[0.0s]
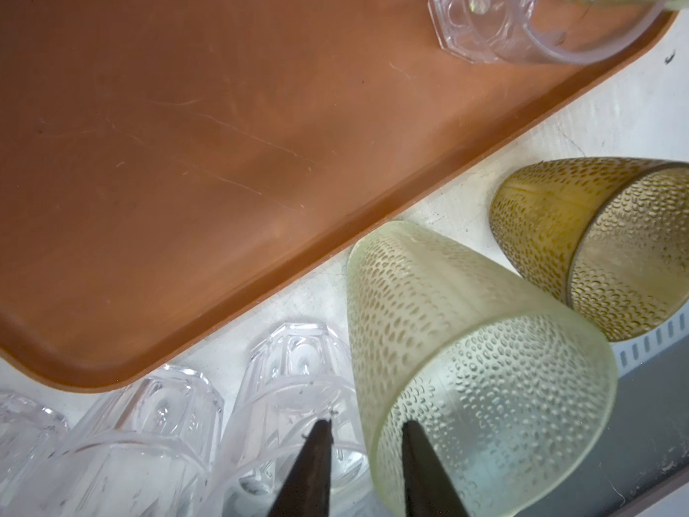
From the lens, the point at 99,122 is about 147 mm away.
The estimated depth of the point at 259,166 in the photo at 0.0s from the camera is 163 mm.
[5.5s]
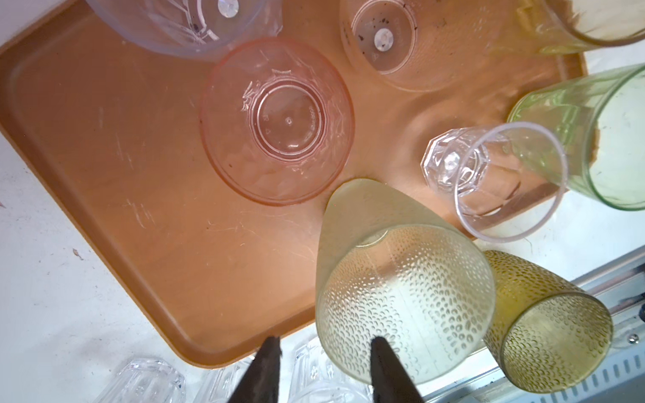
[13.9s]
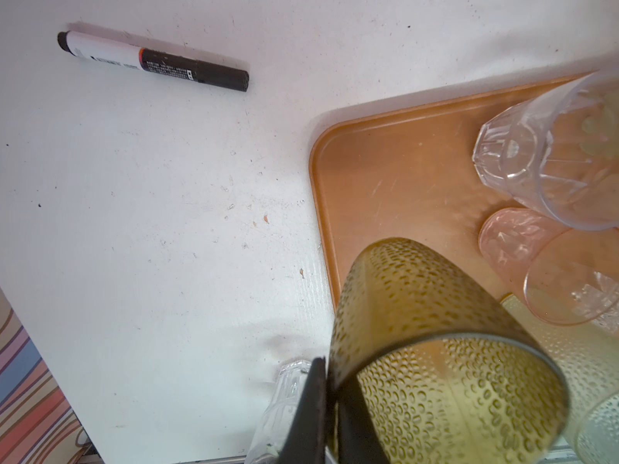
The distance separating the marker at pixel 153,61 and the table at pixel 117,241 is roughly 166 mm.
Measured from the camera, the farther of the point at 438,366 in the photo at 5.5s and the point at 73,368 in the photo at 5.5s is the point at 73,368 in the photo at 5.5s.
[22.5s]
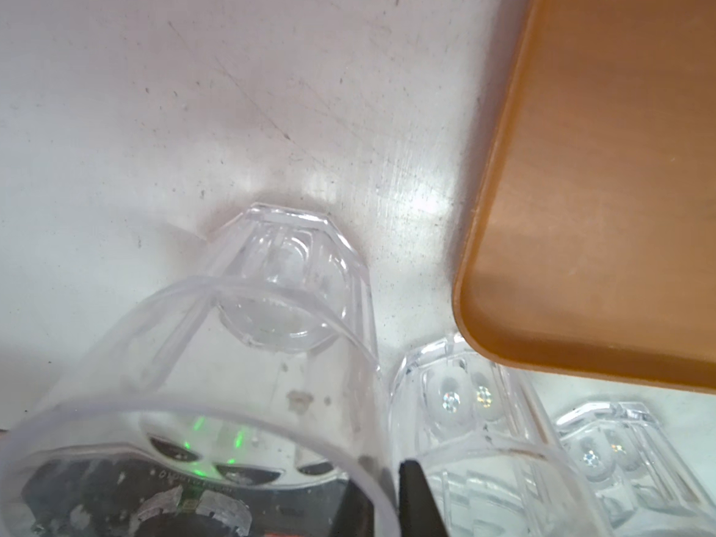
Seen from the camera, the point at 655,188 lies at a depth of 131 mm.
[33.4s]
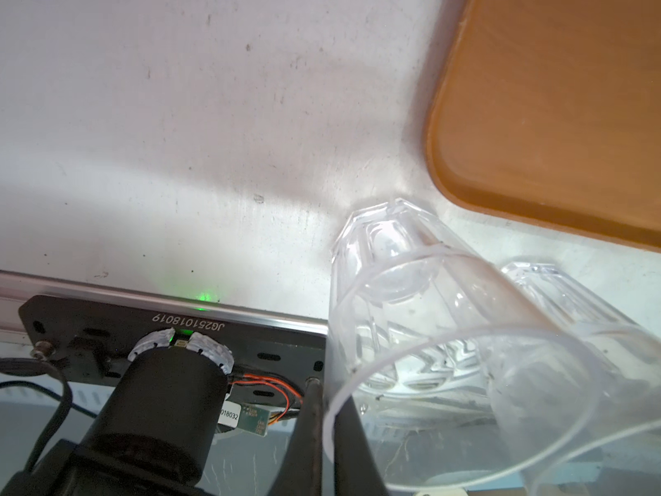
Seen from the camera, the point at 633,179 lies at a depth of 139 mm.
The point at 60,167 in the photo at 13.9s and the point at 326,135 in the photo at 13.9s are 251 mm apart.
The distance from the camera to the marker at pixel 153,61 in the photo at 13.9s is 211 mm.
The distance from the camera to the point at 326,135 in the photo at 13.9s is 218 mm.
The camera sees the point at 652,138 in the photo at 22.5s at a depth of 122 mm.
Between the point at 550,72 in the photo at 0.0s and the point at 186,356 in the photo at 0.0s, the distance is 248 mm.
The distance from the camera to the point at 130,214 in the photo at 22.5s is 154 mm.
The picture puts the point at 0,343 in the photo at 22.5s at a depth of 192 mm.
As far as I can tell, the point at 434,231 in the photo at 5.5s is 116 mm from the camera.
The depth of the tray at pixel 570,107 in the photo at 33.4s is 122 mm.
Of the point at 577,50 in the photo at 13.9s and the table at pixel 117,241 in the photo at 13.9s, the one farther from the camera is the table at pixel 117,241 in the photo at 13.9s.
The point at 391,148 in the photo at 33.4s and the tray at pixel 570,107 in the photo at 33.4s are 77 mm apart.
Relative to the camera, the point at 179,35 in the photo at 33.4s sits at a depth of 108 mm.
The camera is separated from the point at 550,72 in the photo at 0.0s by 166 mm.
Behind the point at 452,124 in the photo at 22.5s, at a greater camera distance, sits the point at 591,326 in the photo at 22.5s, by 35 mm.
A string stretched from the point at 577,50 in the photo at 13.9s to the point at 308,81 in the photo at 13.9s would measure 216 mm.
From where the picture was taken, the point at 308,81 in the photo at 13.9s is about 216 mm away.
